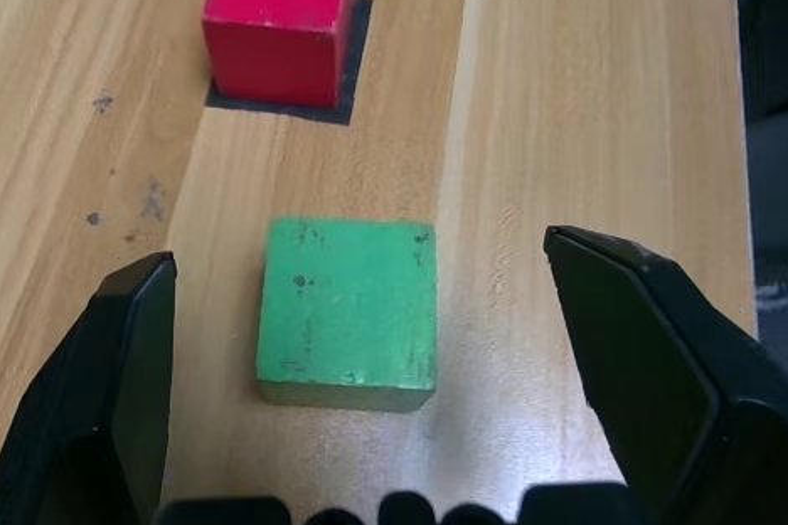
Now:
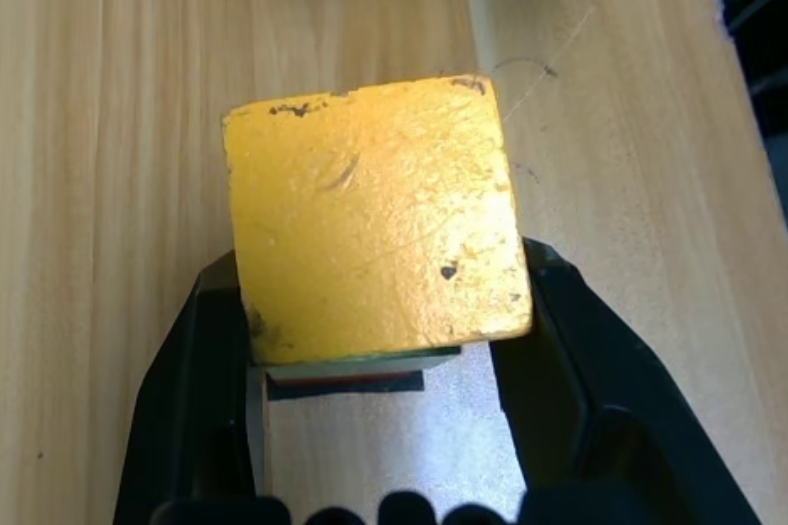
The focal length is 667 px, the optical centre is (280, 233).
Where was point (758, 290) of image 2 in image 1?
[697, 108]
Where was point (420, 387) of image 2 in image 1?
[345, 122]
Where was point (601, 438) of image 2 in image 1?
on the gripper
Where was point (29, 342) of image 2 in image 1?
[16, 24]
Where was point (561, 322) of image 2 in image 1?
on the gripper
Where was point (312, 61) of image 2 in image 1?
out of view
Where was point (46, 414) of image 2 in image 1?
[10, 79]
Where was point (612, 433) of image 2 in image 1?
on the gripper
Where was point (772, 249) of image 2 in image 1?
[720, 78]
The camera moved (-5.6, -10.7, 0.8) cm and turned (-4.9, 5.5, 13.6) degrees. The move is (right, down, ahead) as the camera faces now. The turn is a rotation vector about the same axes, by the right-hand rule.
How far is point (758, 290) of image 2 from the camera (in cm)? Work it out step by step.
Same point in image 1: (697, 108)
Lens distortion: small
With the camera's turn undone = (697, 108) rotated by (4.9, -5.5, -13.6) degrees = (577, -29)
Shift in y = -29 - 290 = -319 px
Pixels from centre = -29 - 233 = -262 px
Depth = (focal length * move down - pixels from centre * move ahead) / shift = (667 * (-10.7) - (-262) * 0.8) / (-319) = (-7136.9 - (-209.6)) / (-319) = -6927.3 / (-319) = 21.7 cm
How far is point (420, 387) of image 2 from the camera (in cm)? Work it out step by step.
Same point in image 1: (345, 122)
Lens distortion: small
With the camera's turn undone = (345, 122) rotated by (4.9, -5.5, -13.6) degrees = (247, 58)
Shift in y = 58 - 387 = -329 px
Pixels from centre = 58 - 233 = -175 px
Depth = (focal length * move down - pixels from centre * move ahead) / shift = (667 * (-10.7) - (-175) * 0.8) / (-329) = (-7136.9 - (-140)) / (-329) = -6996.9 / (-329) = 21.3 cm
